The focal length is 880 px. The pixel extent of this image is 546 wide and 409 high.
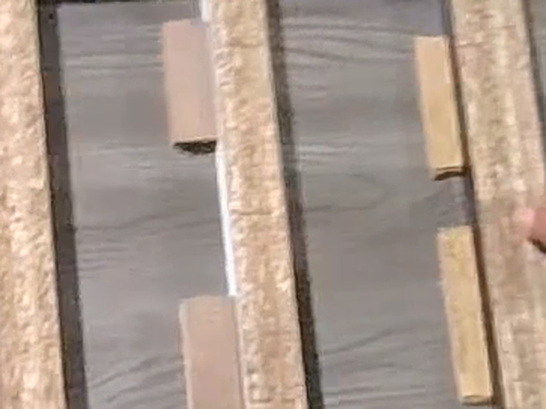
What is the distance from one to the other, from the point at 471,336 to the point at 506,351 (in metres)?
0.023

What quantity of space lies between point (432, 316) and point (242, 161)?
16.5cm

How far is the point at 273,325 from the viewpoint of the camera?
0.547m

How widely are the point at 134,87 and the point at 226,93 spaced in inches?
2.40

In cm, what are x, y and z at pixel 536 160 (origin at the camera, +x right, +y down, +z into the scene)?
(17.0, -2.9, 59.4)

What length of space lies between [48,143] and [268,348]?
186 millimetres

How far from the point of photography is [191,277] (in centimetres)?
57.1

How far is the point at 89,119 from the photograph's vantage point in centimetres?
55.3

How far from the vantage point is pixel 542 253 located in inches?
23.23

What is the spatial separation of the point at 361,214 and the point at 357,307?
2.43 inches

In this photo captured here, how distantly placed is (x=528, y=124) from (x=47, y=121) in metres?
0.313

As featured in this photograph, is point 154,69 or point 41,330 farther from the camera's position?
point 154,69

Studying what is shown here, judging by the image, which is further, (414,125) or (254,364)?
(414,125)

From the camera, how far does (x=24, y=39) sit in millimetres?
531

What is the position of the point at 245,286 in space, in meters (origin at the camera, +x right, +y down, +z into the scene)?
(-0.018, 0.051, 0.546)

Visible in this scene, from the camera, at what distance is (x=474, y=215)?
0.589 meters

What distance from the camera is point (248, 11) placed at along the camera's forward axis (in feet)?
1.844

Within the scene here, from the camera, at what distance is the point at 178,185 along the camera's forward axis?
57.0 centimetres

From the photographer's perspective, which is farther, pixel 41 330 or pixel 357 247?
pixel 357 247

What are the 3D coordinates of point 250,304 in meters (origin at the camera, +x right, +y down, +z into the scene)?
(-0.015, 0.062, 0.547)

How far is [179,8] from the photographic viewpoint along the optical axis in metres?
0.568
